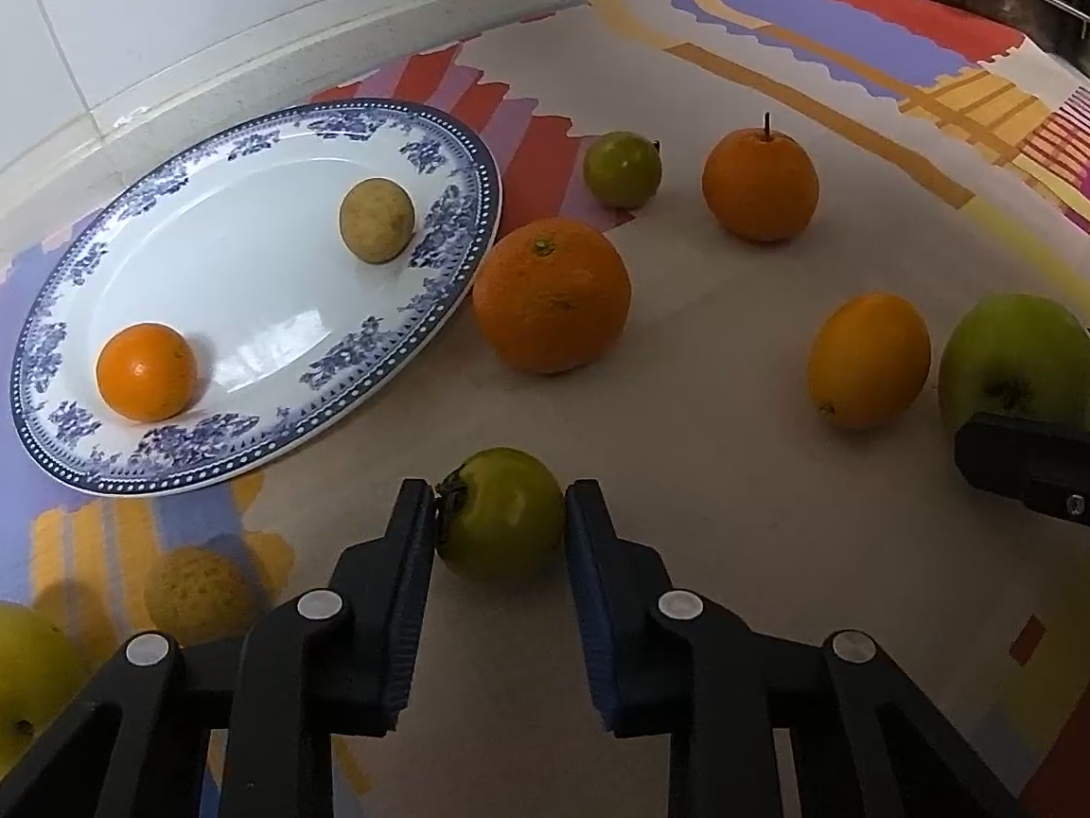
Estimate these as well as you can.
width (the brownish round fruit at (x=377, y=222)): 27 millimetres.
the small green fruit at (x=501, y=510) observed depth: 108 millimetres.
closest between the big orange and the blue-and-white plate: The big orange.
